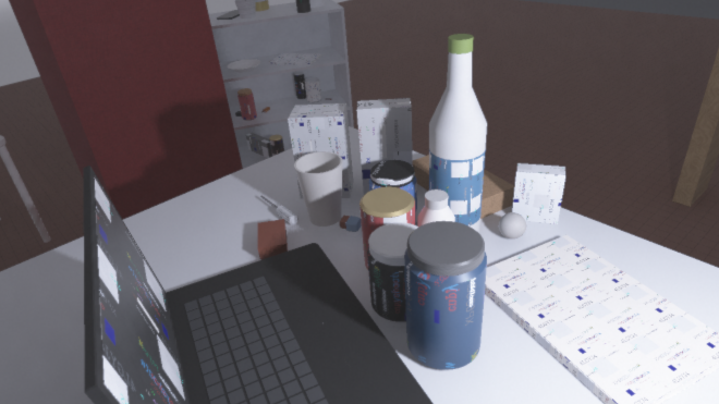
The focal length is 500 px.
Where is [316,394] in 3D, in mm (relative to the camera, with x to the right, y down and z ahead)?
(-46, 205, 531)

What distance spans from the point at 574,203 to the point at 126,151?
165.2 centimetres

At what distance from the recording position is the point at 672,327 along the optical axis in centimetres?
57.4

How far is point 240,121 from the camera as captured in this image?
235.4 centimetres

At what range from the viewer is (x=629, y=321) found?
0.585 metres

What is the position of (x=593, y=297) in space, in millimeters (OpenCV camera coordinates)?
(289, 119, 622)

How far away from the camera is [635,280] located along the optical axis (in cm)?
64.3

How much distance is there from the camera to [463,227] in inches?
20.97

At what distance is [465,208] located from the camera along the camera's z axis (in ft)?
2.313

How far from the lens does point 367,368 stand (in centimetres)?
55.6

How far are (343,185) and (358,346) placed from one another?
0.354 metres

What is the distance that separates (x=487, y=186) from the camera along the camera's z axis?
0.820 meters

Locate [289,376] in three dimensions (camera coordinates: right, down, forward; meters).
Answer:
(-0.078, 0.193, 0.554)

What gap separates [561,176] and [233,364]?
520 mm

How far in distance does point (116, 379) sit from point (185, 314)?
0.318 metres

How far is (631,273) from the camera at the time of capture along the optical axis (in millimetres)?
673

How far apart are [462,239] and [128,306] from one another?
32.9 centimetres
